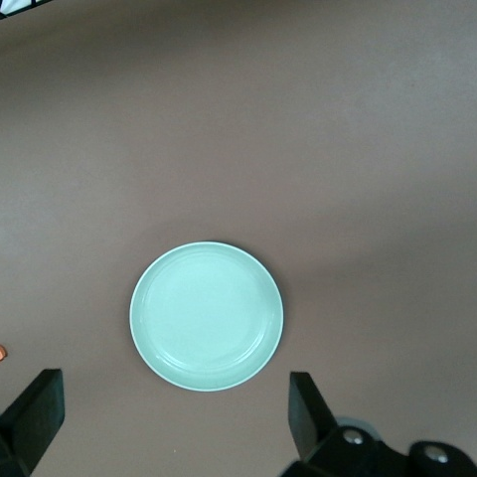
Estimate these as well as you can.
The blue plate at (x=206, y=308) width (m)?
about 0.198 meters

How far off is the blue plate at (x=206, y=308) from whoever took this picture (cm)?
about 51.6 centimeters

